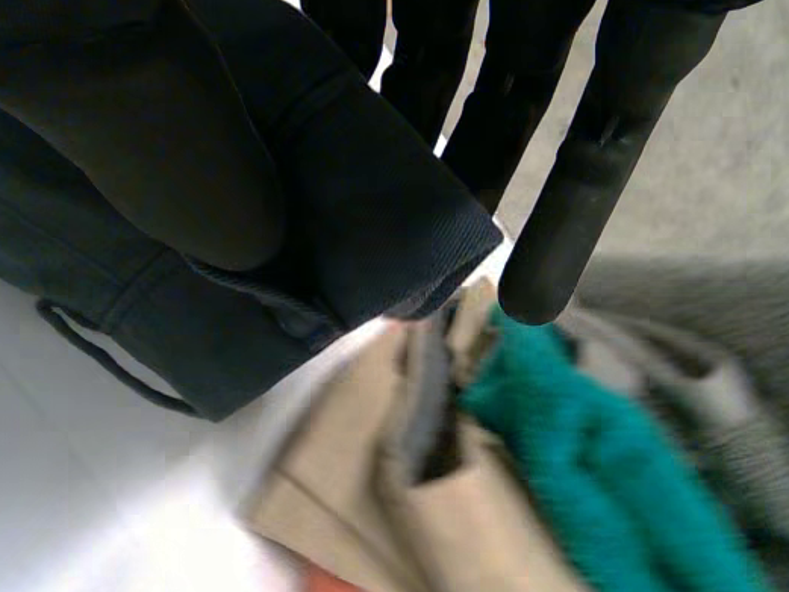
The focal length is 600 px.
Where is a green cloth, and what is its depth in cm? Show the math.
Position in the image: (633, 515)
Edges: (568, 554), (687, 467)
Span in the image = sqrt((687 - 568)^2 + (554 - 467)^2) = 147 px
Actual span ≈ 4.5 cm
Depth = focal length * actual span / span in the image = 600 * 4.5 / 147 = 18.4 cm
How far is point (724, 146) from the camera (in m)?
0.549
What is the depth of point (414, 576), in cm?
19.7
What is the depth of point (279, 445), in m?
0.251
